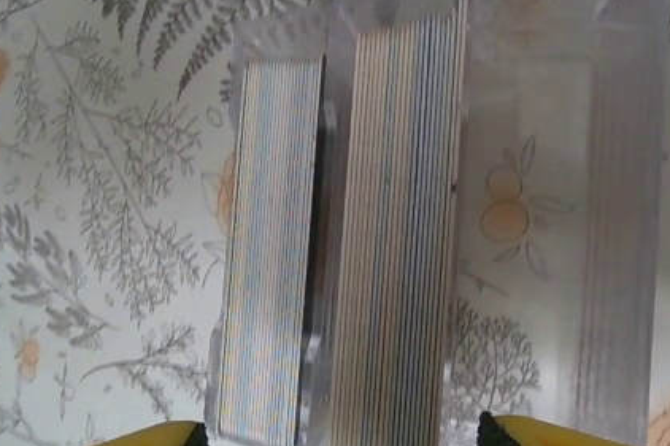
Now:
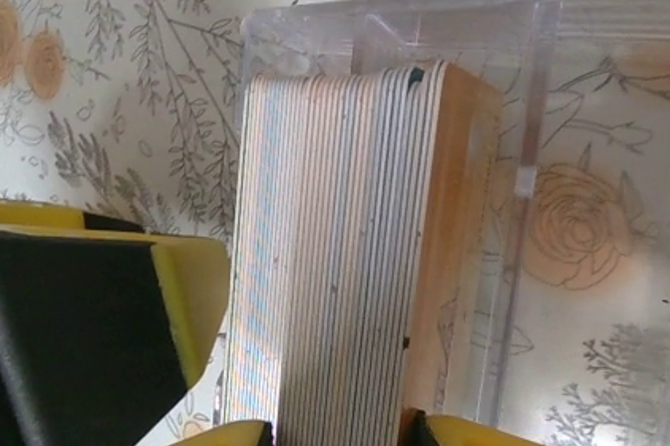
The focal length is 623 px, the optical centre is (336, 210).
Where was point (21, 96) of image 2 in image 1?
out of view
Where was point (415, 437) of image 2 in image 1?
on the gripper
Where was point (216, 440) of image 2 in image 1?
on the gripper
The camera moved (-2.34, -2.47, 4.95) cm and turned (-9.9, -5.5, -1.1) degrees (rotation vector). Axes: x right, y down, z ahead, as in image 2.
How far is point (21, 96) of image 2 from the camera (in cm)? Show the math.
Match in image 1: out of view, so can't triangulate
Depth ≈ 26.5 cm
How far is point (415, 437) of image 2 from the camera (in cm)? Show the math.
Match in image 1: it moves with the camera, so can't triangulate
Depth ≈ 9.3 cm
